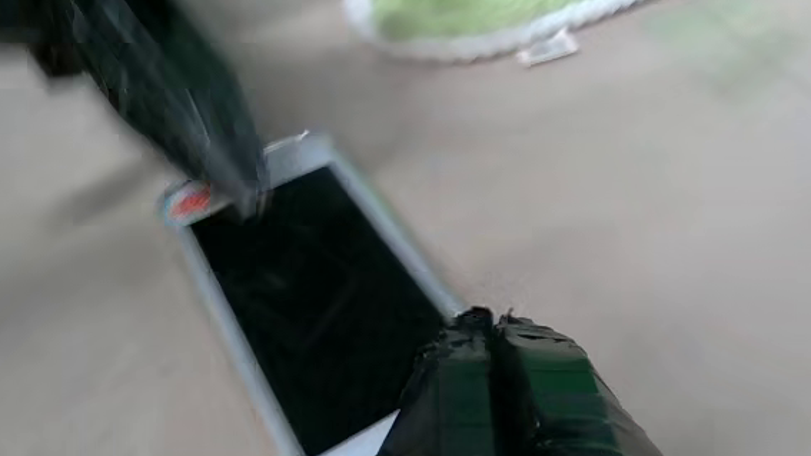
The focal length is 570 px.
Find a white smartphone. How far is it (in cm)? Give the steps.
Pixel: (355, 336)
Endpoints: (237, 366), (432, 270)
Span in pixels = sqrt((432 - 237)^2 + (366 - 270)^2) = 217 px
Physical span: about 6.0 cm
Distance from the camera = focal length * physical span / span in pixels = 570 * 6.0 / 217 = 15.8 cm
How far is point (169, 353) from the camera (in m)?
0.16
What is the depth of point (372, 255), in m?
0.17
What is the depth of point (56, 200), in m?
0.18
